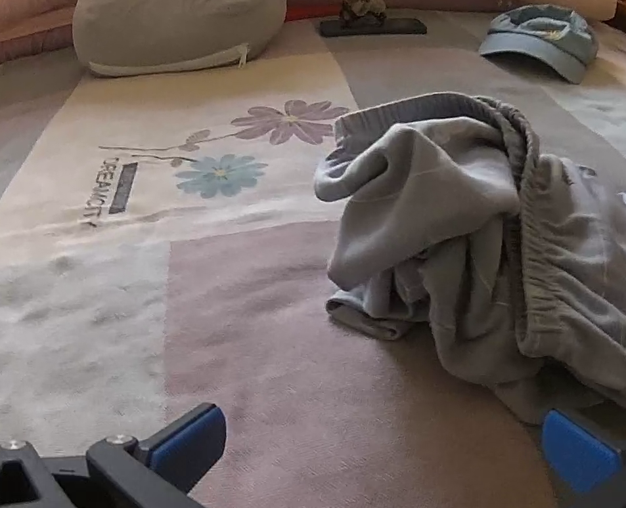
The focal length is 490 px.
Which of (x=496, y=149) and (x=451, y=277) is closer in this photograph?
(x=451, y=277)

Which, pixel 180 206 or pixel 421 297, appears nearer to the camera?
pixel 421 297

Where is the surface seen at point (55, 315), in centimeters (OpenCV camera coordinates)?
(-16.1, 3.4, 27.4)

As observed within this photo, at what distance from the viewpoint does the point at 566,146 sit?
1.377 feet

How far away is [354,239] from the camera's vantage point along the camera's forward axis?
22.4 cm

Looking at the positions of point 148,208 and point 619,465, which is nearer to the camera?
point 619,465

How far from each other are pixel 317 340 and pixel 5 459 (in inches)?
7.37

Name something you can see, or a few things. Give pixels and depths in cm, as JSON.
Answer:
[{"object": "crumpled grey shorts", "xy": [484, 258], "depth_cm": 21.0}, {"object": "patterned bedsheet", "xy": [29, 258], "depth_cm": 31.4}, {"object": "blue cap", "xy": [542, 41], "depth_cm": 58.8}]

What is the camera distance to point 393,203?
21.3 centimetres

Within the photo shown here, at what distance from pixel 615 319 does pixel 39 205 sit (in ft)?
1.35

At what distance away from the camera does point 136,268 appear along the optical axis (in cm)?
30.3

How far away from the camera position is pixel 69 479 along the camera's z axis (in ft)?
0.28

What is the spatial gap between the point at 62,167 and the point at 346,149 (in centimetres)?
29.6

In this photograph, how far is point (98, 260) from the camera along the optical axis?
310 mm

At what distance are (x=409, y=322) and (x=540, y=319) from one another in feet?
0.25

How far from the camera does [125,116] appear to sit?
48.5cm

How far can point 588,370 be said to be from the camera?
0.18 meters

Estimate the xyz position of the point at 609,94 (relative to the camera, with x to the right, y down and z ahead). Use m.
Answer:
(0.387, -0.226, 0.549)
